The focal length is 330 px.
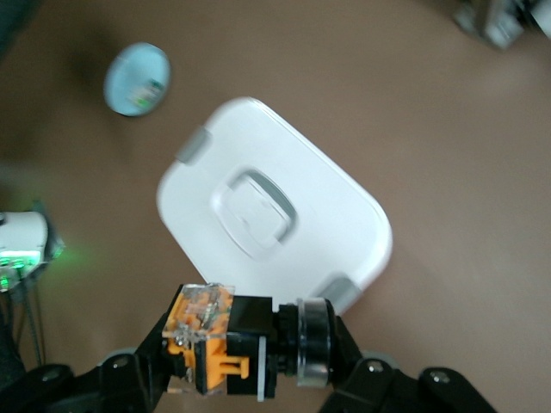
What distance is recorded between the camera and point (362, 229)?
1.306 ft

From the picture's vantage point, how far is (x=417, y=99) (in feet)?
1.82

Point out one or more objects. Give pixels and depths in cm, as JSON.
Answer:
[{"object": "orange switch", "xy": [214, 365], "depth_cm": 12.1}, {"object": "white box", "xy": [275, 216], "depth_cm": 44.6}]

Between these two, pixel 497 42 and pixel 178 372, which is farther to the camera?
pixel 497 42

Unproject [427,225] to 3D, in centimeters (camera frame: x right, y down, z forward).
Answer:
(23.0, 2.7, 51.0)

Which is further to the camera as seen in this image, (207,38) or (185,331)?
(207,38)

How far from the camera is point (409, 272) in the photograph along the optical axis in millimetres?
508

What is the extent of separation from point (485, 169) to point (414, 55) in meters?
0.23

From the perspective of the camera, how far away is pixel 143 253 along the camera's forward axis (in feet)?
2.37

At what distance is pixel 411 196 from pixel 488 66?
0.24m

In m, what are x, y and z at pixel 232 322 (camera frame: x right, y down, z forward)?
(-0.017, 0.043, 0.125)

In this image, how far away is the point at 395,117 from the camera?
0.56m

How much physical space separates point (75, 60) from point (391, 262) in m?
1.03

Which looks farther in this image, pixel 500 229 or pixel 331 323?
pixel 500 229

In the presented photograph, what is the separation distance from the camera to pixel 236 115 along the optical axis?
504mm

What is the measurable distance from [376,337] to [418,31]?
521 mm

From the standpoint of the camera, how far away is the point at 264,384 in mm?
124

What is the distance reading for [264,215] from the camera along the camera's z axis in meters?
0.45
